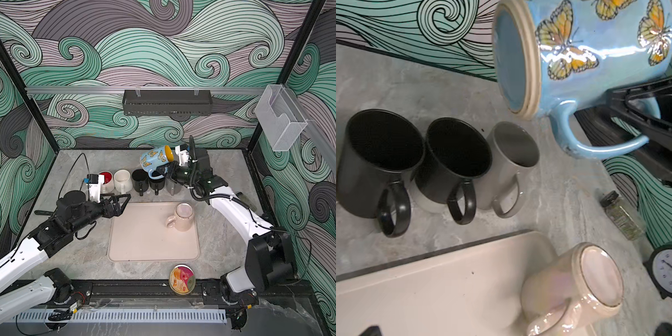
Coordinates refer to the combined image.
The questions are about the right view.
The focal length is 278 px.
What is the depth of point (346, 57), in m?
0.459
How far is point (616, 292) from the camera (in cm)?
33.4
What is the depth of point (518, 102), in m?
0.199
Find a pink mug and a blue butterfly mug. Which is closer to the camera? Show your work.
Pink mug: at (573, 291), depth ≈ 31.8 cm
Blue butterfly mug: at (591, 47), depth ≈ 18.0 cm
Comparison: 18.0 < 31.8
Answer: blue butterfly mug
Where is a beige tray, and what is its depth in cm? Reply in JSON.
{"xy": [406, 330], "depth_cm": 29.6}
